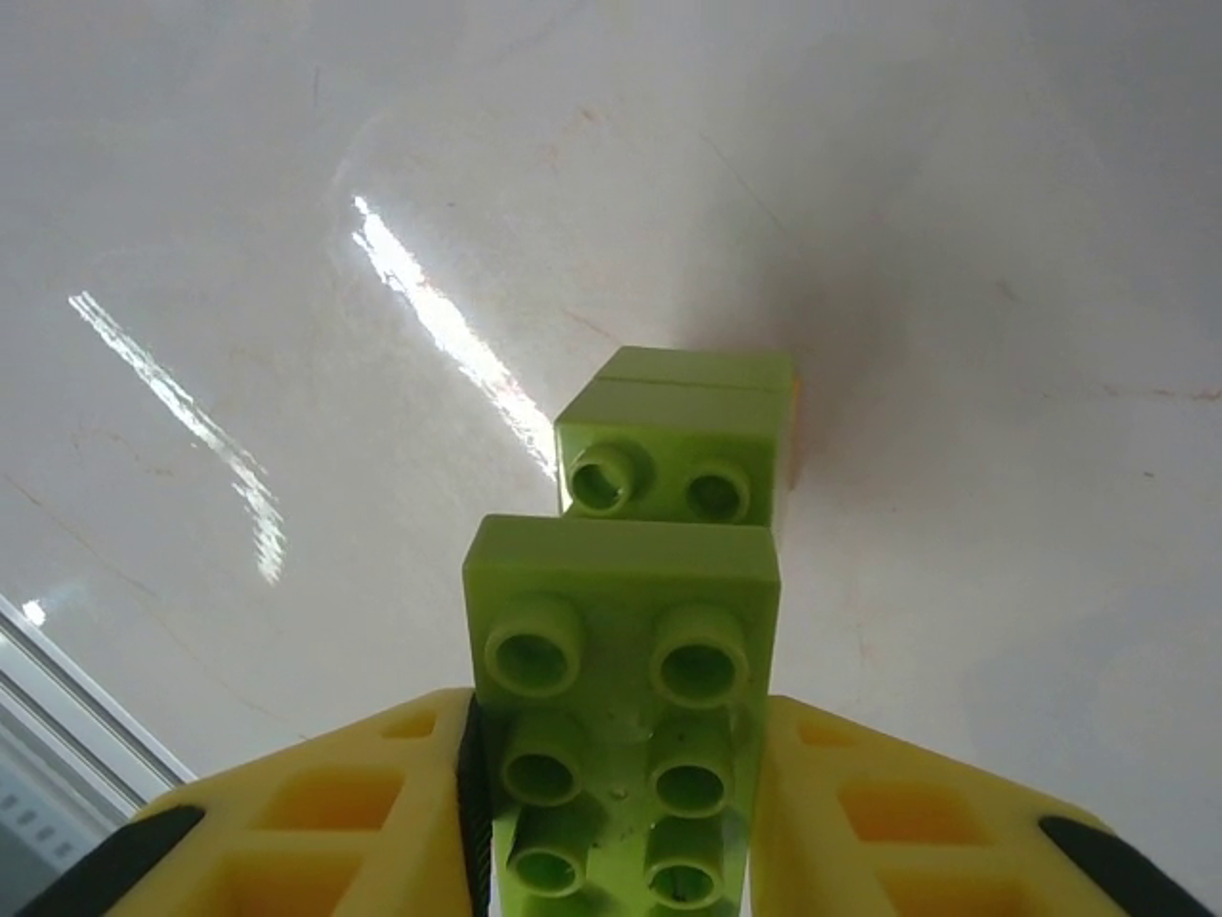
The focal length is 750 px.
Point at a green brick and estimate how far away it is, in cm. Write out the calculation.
Location: (621, 635)
Edges: (484, 716), (764, 716)
Size in pixels = 764 - 484 = 280 px
True size ≈ 3.0 cm
Depth = focal length · true size / size in pixels = 750 · 3.0 / 280 = 8.0 cm
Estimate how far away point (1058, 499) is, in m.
0.171
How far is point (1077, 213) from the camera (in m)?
0.147
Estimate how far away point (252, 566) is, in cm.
24.0
